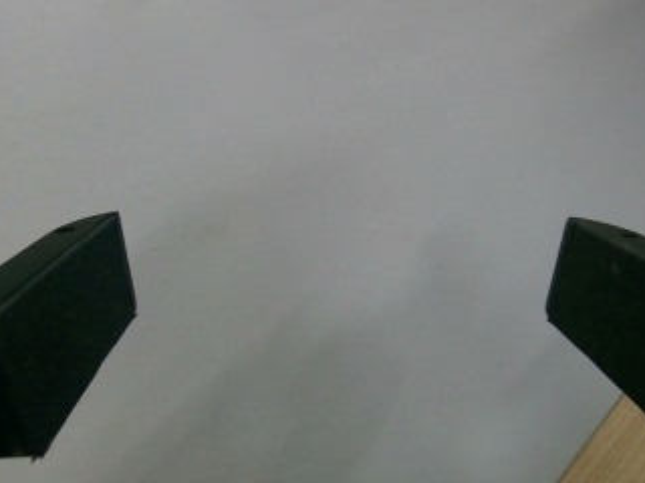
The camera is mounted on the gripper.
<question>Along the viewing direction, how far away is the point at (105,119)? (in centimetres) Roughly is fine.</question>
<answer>19 centimetres.</answer>
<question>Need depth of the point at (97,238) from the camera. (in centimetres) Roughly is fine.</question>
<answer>8 centimetres.</answer>
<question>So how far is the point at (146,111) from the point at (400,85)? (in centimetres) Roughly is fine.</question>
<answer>11 centimetres.</answer>
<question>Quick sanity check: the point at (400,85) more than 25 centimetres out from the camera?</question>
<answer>No.</answer>
